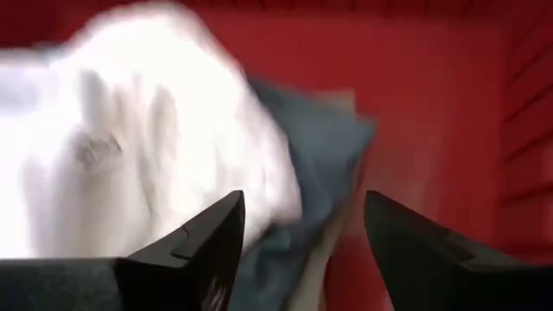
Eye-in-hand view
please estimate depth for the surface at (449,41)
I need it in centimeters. The depth is 23.5cm.
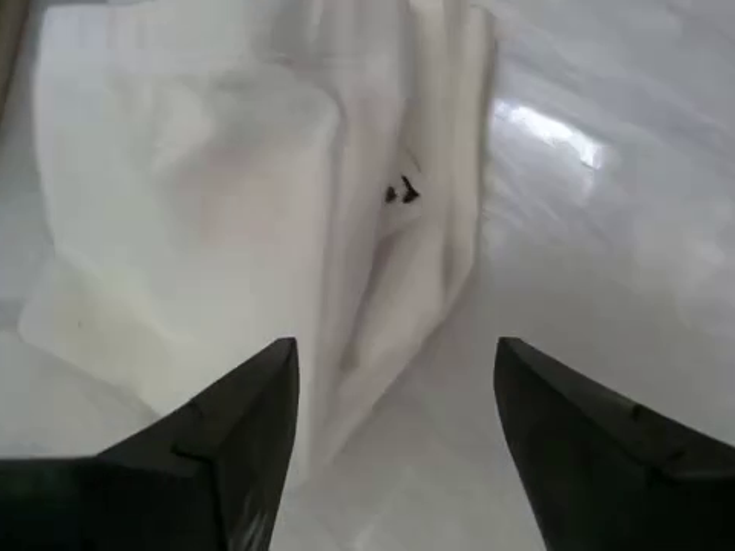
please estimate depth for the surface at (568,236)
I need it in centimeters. The depth is 13.7cm.
